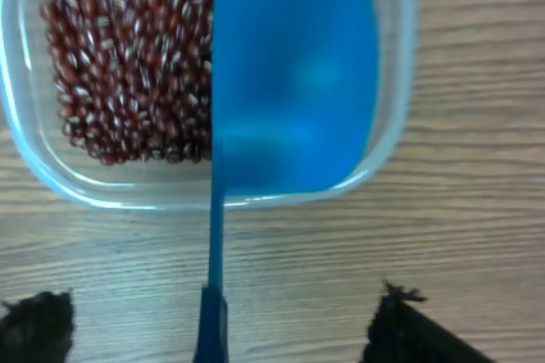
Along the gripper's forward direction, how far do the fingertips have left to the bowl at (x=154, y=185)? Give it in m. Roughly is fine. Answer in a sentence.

I'd say 0.09 m.

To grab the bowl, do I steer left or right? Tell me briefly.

left

